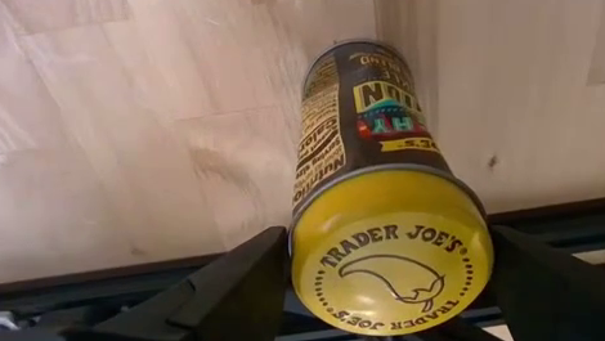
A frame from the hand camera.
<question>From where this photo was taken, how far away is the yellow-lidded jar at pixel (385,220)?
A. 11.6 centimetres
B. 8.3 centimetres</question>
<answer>B</answer>
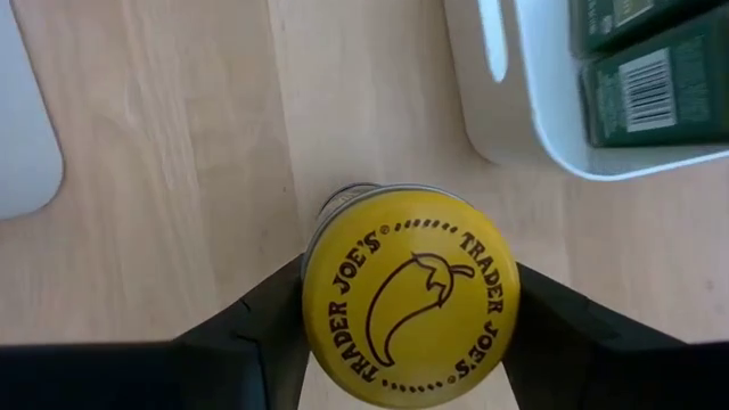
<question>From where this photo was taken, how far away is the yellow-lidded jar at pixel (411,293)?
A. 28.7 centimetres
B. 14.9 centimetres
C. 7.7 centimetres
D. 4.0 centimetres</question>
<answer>C</answer>
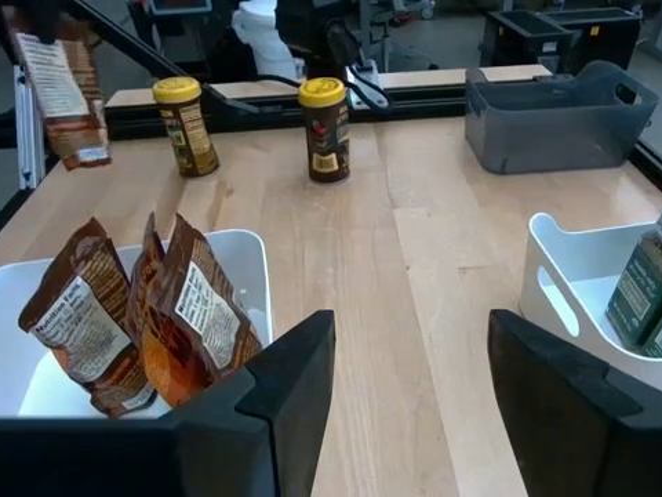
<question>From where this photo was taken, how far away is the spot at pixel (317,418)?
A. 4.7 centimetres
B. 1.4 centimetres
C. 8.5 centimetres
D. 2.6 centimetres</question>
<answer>C</answer>
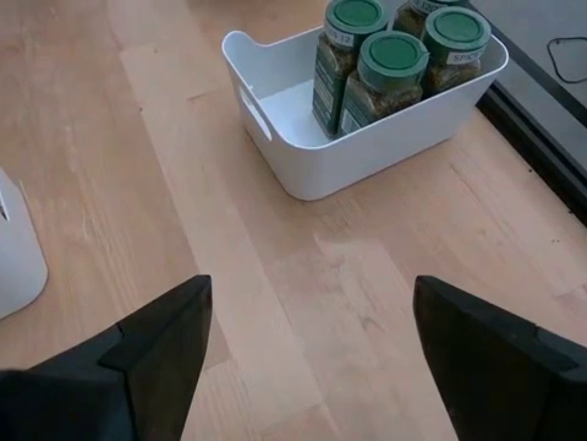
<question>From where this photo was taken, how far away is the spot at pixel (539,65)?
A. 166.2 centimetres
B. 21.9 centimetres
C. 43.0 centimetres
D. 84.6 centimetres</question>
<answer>A</answer>
